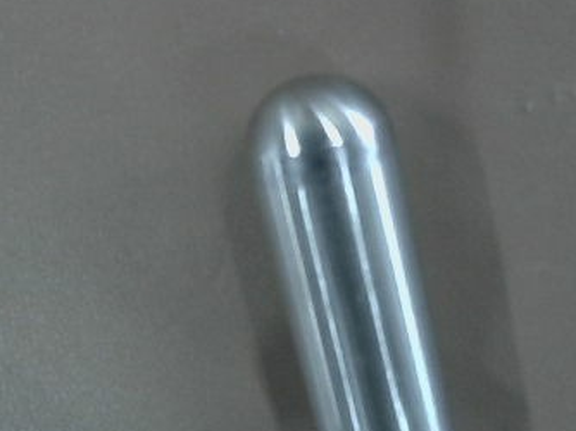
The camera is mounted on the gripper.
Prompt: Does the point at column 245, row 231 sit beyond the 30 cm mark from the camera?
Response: no

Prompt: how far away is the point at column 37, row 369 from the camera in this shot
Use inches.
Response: around 6.6 in

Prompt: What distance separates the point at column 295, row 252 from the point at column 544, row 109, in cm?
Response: around 5.0 cm

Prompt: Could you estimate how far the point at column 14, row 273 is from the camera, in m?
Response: around 0.158 m

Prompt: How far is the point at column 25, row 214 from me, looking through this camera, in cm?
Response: around 15.2 cm

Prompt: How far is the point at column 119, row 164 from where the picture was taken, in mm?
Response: around 147 mm

